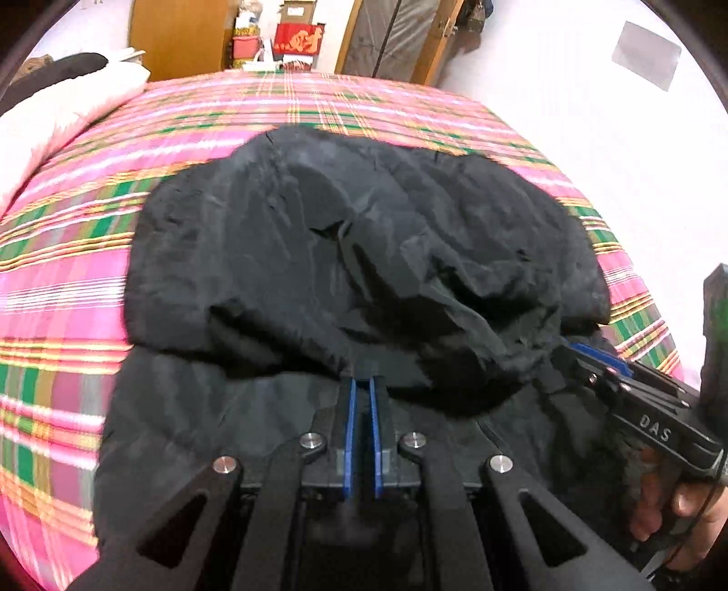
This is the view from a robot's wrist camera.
Comparing pixel (553,373) with pixel (388,295), the object at greater depth is pixel (553,373).
Of the two, pixel (333,102) and pixel (456,478), the one nearest the camera is pixel (456,478).
The picture puts pixel (139,411) at a depth of 10.8 centimeters.
The z-distance from the camera to pixel (200,370) is 13.5 centimeters.
Pixel (163,378) has a depth from the camera of 12.3 centimeters.
Measured in 3D, the distance from pixel (139,411) to pixel (553,373) is 27.9 centimeters.
